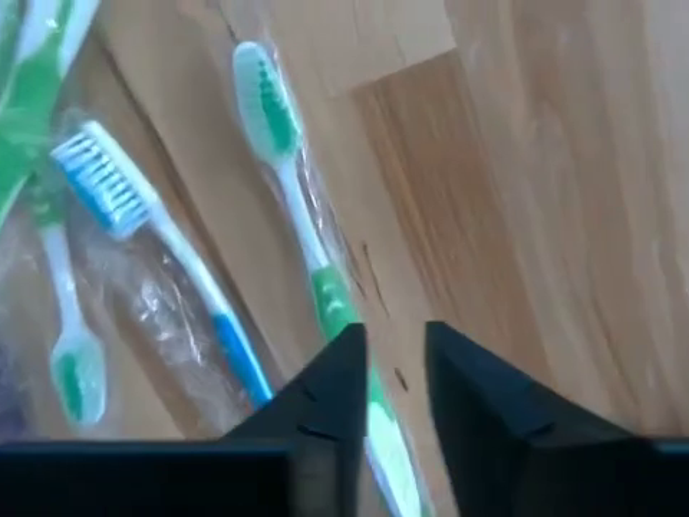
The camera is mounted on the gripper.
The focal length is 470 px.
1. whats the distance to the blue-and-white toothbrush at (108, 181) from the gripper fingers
About 0.094 meters
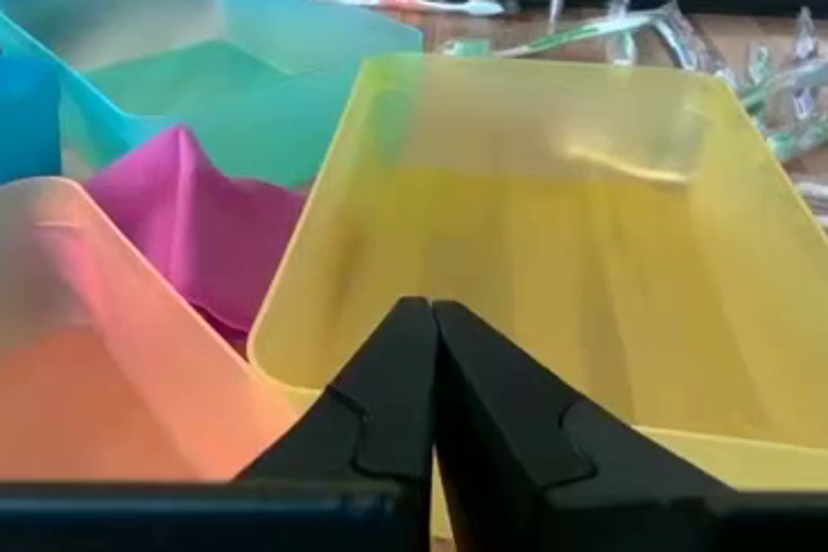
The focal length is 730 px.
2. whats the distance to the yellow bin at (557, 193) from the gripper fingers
About 0.366 meters
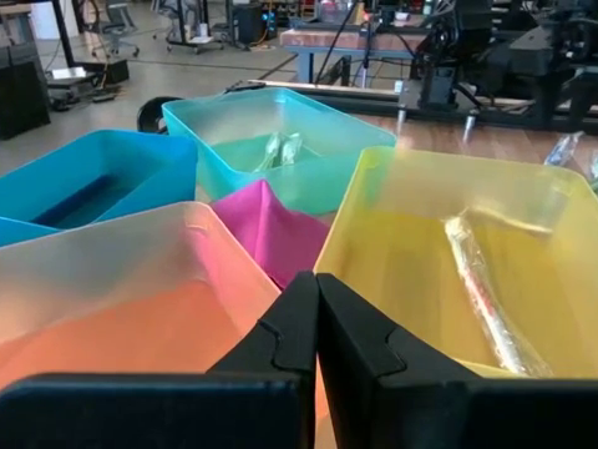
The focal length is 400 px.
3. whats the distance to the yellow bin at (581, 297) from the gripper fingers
About 0.325 meters
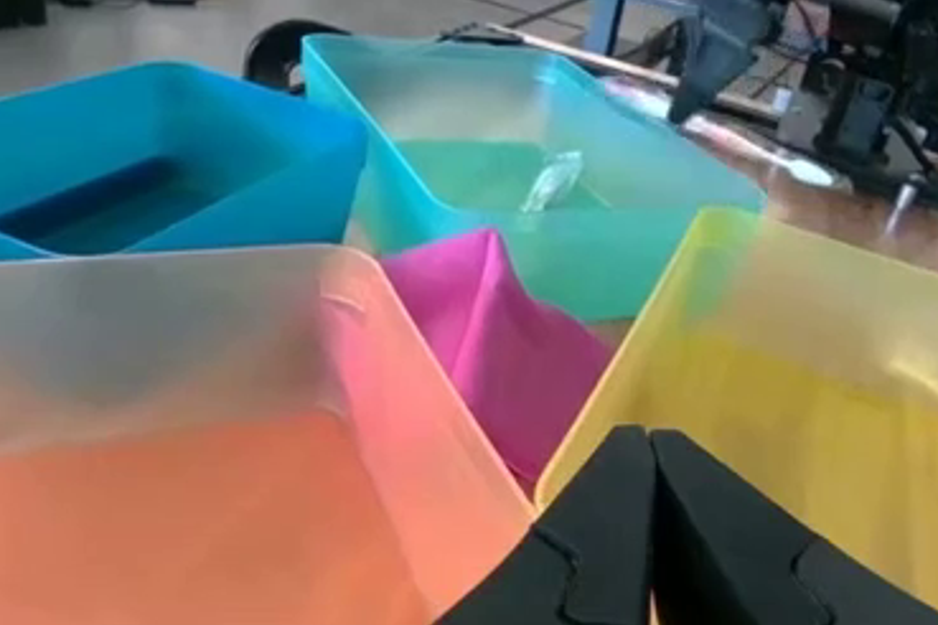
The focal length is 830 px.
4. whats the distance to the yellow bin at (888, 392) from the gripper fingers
About 0.396 meters
